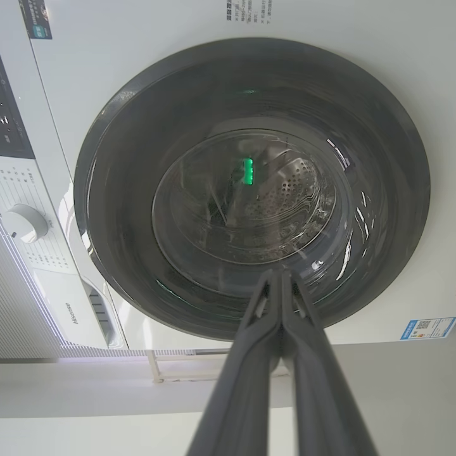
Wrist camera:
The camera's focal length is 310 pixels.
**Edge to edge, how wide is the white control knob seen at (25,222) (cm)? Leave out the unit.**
5.2

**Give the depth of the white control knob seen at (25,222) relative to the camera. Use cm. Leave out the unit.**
41.8

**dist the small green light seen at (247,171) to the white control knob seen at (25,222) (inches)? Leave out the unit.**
12.3

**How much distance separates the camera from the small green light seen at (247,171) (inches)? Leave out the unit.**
17.6

